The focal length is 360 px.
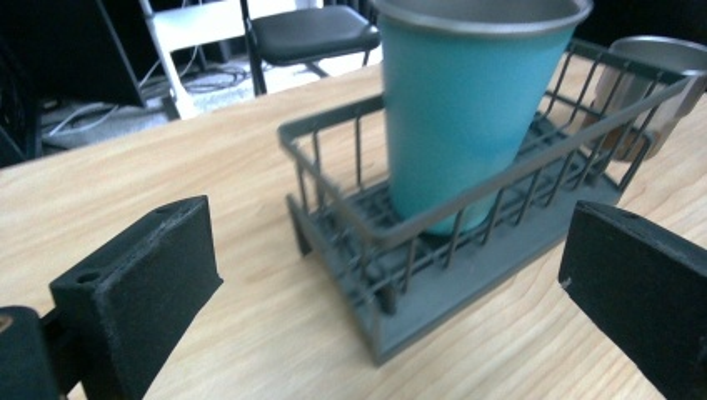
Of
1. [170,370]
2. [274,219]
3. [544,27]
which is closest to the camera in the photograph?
[544,27]

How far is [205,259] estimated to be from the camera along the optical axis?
8.2 centimetres

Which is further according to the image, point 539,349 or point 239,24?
point 239,24

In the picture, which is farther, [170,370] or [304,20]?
[304,20]

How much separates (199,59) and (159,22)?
0.470m

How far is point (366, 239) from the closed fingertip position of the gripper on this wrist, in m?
0.024

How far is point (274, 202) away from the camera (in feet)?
0.972

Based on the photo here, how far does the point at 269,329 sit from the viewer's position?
8.40 inches

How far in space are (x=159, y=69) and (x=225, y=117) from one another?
5.867 ft

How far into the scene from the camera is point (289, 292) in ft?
0.759

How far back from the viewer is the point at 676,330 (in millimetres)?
61

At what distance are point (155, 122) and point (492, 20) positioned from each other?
69.91 inches

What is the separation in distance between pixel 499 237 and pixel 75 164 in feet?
1.263

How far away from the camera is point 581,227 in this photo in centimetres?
7.9

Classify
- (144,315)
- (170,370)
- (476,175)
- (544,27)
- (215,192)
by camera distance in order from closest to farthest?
(144,315) → (544,27) → (476,175) → (170,370) → (215,192)

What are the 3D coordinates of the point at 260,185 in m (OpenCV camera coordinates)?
(-0.080, -0.013, 0.313)

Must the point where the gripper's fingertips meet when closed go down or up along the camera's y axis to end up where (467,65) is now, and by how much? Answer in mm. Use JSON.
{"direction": "up", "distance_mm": 55}

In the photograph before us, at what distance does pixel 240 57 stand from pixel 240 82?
310 millimetres

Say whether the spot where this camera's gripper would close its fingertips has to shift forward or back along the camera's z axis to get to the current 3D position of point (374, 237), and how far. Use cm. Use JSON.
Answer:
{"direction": "forward", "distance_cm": 1.8}

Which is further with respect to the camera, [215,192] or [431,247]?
[215,192]

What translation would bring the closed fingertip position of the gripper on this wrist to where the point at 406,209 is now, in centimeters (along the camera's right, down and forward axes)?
(1.9, -0.3, 8.7)

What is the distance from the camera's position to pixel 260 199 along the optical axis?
0.301 meters

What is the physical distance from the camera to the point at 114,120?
65.84 inches

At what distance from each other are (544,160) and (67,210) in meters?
0.351

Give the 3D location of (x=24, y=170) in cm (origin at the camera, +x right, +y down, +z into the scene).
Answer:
(-31.4, -2.8, 34.2)

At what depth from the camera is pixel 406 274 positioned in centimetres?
18.3

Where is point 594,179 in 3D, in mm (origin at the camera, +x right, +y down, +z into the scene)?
(180, -16, 269)
